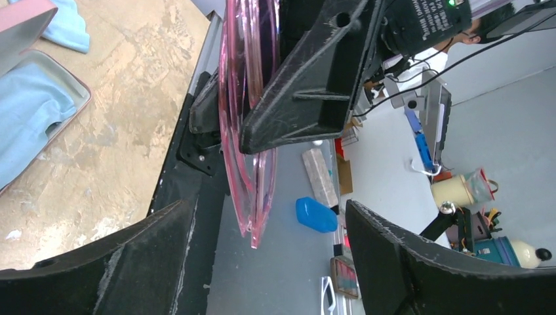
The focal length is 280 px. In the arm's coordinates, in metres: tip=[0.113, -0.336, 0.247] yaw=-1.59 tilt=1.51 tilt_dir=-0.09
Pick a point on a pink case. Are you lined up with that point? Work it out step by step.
Pink case: at (25, 16)
Where the gripper would land if it went straight down: (69, 274)
Error right in the image ≈ -0.135 m
Error up in the image ≈ 0.158 m
Image right, in the arm's axes = (cos(yaw), sin(yaw)) = (cos(-1.59), sin(-1.59)) = (-0.019, -1.000)
Image up, in the arm's axes = (-sin(yaw), cos(yaw)) = (1.000, -0.019)
Move = error right · image right + error up · image up = -0.135 · (-0.019, -1.000) + 0.158 · (1.000, -0.019) = (0.161, 0.132) m
Goal = tip + move = (0.113, -0.336) + (0.161, 0.132) = (0.274, -0.204) m
Distance to move = √(0.161² + 0.132²) = 0.208 m
Lined up (within 0.02 m)? 0.208 ≥ 0.02, so no
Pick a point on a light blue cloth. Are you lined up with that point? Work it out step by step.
Light blue cloth: at (37, 106)
Where the gripper would land if it went straight down: (69, 274)
Error right in the image ≈ -0.093 m
Error up in the image ≈ 0.141 m
Image right, in the arm's axes = (cos(yaw), sin(yaw)) = (cos(-1.59), sin(-1.59)) = (-0.019, -1.000)
Image up, in the arm's axes = (-sin(yaw), cos(yaw)) = (1.000, -0.019)
Move = error right · image right + error up · image up = -0.093 · (-0.019, -1.000) + 0.141 · (1.000, -0.019) = (0.143, 0.090) m
Goal = tip + move = (0.113, -0.336) + (0.143, 0.090) = (0.256, -0.246) m
Distance to move = √(0.143² + 0.090²) = 0.169 m
Lined up (within 0.02 m)? 0.169 ≥ 0.02, so no
